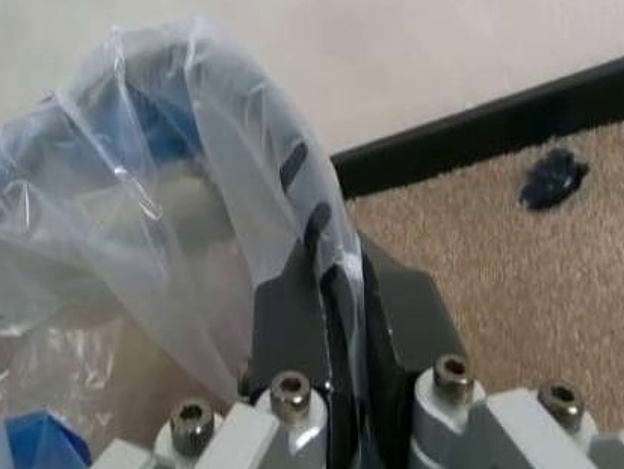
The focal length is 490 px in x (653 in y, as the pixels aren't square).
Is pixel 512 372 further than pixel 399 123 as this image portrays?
No

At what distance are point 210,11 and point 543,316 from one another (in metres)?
0.356

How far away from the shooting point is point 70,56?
19.99 inches

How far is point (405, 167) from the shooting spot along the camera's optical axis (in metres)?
0.526

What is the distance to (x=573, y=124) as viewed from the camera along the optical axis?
473mm

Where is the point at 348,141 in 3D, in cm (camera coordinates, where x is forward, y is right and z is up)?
(53.3, 3.8, 7.4)

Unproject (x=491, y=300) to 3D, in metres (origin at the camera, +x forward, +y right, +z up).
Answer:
(0.440, 0.157, -0.044)

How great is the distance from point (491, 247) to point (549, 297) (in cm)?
6.1

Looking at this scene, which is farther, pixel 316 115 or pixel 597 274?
pixel 316 115

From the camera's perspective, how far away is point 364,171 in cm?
53.9

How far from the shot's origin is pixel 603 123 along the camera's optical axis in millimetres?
467

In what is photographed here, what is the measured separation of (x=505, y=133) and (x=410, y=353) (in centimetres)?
43.3

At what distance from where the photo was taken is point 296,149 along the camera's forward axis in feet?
0.422

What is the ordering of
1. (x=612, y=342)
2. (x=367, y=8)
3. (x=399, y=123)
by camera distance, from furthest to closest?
(x=399, y=123) → (x=367, y=8) → (x=612, y=342)

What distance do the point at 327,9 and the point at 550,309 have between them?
27.1 centimetres

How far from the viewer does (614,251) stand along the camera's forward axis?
1.363 feet

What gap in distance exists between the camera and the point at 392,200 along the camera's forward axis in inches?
21.20

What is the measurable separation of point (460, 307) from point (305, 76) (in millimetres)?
221

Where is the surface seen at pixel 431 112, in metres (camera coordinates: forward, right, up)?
(0.497, 0.117, 0.089)

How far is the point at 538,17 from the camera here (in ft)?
1.416

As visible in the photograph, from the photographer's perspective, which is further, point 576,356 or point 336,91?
point 336,91

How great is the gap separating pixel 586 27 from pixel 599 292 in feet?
0.549

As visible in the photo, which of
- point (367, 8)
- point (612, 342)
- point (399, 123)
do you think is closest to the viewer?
point (612, 342)
